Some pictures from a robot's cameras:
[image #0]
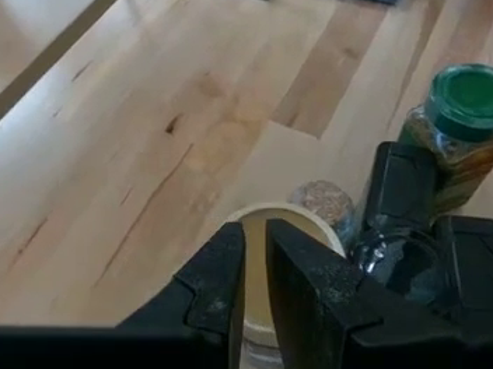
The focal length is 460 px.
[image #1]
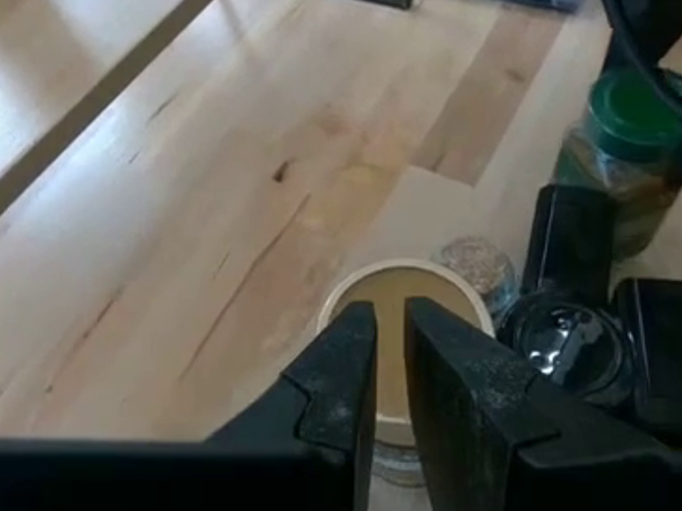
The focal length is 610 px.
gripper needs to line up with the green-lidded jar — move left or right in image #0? Right.
